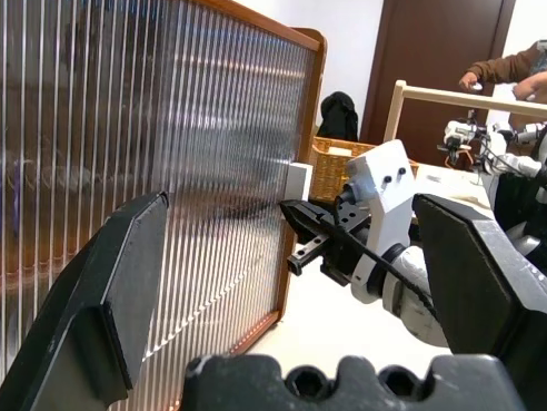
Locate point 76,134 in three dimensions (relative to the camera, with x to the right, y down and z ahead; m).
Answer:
(-0.088, -0.032, 0.193)

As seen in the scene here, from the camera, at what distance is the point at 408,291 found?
0.328m

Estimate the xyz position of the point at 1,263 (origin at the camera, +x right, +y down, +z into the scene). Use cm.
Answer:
(-11.4, 2.4, 18.3)

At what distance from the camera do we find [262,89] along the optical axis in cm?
33.3

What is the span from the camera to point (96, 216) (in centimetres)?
21.5

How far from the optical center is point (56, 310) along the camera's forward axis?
0.219 feet

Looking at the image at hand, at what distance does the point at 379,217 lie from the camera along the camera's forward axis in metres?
0.322

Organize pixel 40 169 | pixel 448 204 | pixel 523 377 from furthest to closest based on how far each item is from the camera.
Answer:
1. pixel 40 169
2. pixel 448 204
3. pixel 523 377

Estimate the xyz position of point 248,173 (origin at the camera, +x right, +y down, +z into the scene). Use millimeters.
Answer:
(-20, -26, 350)

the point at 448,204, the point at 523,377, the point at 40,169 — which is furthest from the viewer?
the point at 40,169

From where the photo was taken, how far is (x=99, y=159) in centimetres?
20.6

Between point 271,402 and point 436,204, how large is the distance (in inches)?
2.58

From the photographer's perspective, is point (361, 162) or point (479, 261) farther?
point (361, 162)

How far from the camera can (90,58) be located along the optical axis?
18.9cm

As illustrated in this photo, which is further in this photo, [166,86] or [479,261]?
[166,86]

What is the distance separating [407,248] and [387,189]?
0.186 feet

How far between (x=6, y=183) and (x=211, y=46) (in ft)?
0.464

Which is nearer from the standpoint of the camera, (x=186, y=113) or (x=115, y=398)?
(x=115, y=398)

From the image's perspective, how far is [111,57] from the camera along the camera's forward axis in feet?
0.652

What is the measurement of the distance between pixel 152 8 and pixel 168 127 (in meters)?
0.063

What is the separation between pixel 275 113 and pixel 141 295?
295 mm

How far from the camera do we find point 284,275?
490 millimetres
